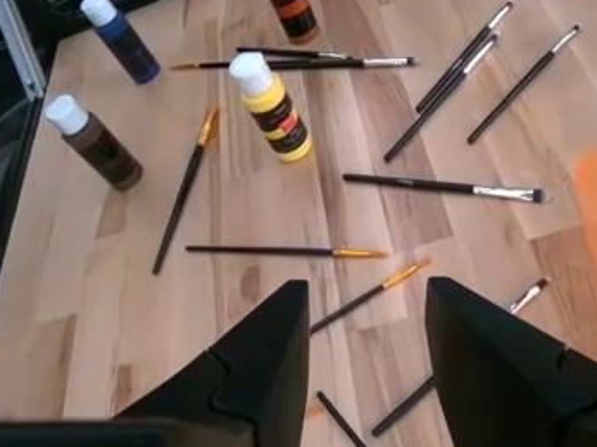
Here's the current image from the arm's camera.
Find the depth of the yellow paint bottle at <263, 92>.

roughly 41.6 centimeters

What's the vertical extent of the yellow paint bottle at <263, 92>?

roughly 9.9 centimeters

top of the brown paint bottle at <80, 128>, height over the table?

roughly 10.1 centimeters

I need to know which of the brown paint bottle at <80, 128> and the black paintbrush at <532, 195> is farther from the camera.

the brown paint bottle

